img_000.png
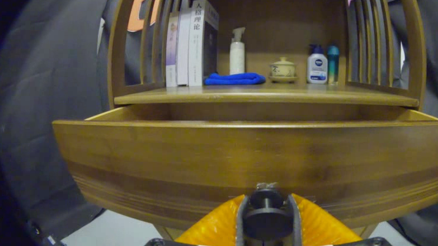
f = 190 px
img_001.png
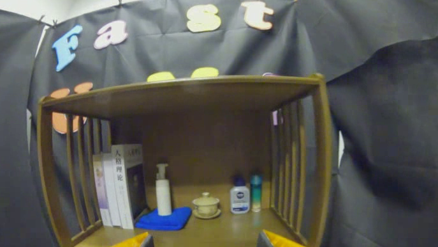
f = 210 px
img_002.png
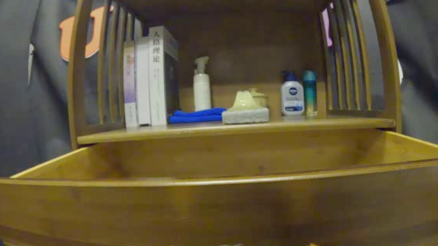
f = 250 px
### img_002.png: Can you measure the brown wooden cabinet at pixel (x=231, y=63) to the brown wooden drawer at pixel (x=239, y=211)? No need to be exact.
62 cm.

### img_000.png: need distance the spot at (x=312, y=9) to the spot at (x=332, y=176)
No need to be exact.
62 cm.

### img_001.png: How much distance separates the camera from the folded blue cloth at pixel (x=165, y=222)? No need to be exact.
49 cm.

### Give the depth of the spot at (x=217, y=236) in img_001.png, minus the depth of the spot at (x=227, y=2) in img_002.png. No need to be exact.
-18 cm.

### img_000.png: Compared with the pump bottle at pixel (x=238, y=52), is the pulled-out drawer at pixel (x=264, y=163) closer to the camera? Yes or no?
Yes.

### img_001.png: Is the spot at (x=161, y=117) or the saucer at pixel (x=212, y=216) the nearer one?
The saucer at pixel (x=212, y=216).

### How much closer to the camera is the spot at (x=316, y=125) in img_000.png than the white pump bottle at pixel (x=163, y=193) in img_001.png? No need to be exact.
46 cm.

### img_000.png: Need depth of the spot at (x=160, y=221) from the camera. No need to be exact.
17 cm.

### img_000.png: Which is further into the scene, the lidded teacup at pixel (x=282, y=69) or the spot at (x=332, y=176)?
The lidded teacup at pixel (x=282, y=69).

